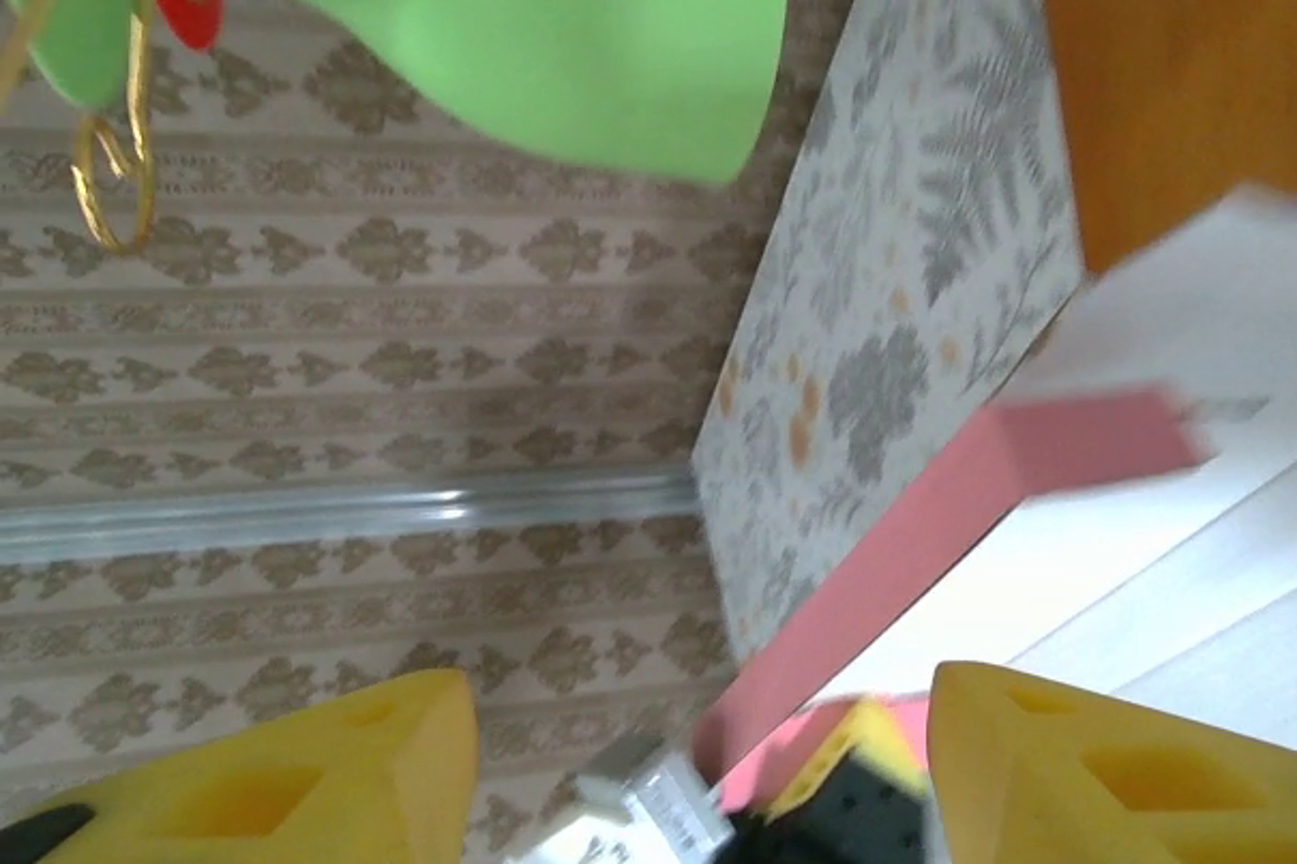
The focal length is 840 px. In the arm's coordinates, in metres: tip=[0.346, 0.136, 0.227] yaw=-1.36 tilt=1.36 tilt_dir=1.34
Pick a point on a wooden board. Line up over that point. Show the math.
Wooden board: at (1212, 56)
Spot straight below the gripper: right of the picture
Gap right in the picture ≈ -0.117 m
Gap up in the picture ≈ 0.133 m
Picture right, in the arm's axes = (cos(yaw), sin(yaw)) = (cos(-1.36), sin(-1.36)) = (0.209, -0.978)
Picture up, in the arm's axes = (-sin(yaw), cos(yaw)) = (0.978, 0.209)
Move = gap right × picture right + gap up × picture up = -0.117 × (0.209, -0.978) + 0.133 × (0.978, 0.209) = (0.106, 0.142) m
New position = tip + move = (0.346, 0.136) + (0.106, 0.142) = (0.452, 0.278) m
Distance to move = √(0.106² + 0.142²) = 0.177 m
Lined up to begin with (within 0.02 m)? 0.177 ≥ 0.02, so no
